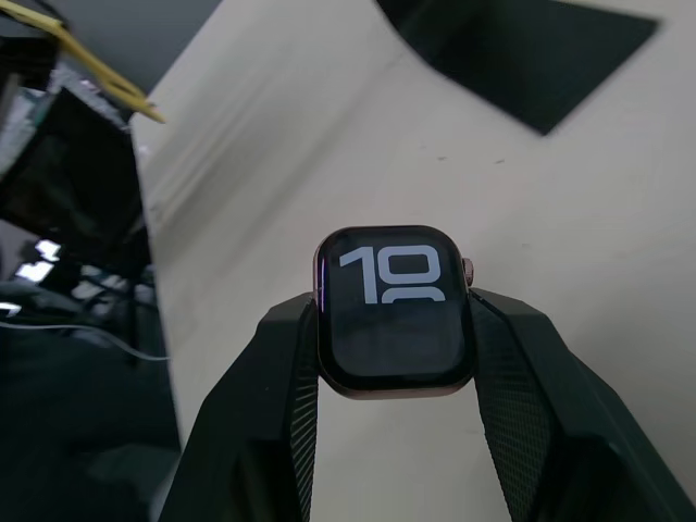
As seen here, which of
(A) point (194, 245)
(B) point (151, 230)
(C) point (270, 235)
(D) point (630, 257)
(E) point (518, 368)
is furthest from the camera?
(B) point (151, 230)

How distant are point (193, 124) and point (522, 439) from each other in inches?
18.25

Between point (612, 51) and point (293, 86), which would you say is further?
point (293, 86)

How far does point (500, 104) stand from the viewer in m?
0.186

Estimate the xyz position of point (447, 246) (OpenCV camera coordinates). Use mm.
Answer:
(22, -4, 99)

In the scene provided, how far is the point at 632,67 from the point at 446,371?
144 mm

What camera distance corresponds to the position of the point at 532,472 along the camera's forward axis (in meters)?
0.063

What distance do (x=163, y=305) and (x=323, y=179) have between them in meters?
0.159

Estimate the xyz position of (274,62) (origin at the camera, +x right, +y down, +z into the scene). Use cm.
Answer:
(-7.0, -18.2, 38.8)

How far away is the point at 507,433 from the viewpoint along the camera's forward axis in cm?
7.4

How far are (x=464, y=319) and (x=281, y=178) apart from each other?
0.214m

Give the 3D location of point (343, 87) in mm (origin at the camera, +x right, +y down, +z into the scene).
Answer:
(-5, -117, 284)

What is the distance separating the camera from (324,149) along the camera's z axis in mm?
263

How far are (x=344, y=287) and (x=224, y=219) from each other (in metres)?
0.233

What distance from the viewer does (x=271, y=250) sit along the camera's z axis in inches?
9.78

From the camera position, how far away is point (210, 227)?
313 mm

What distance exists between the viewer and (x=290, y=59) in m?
0.366

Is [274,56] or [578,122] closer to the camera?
[578,122]

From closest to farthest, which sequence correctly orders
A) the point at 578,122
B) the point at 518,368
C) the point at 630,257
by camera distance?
the point at 518,368, the point at 630,257, the point at 578,122

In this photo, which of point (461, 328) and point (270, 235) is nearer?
point (461, 328)

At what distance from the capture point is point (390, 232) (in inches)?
3.99

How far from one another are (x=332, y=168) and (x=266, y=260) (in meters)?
0.066

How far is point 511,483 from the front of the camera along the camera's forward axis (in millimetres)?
72
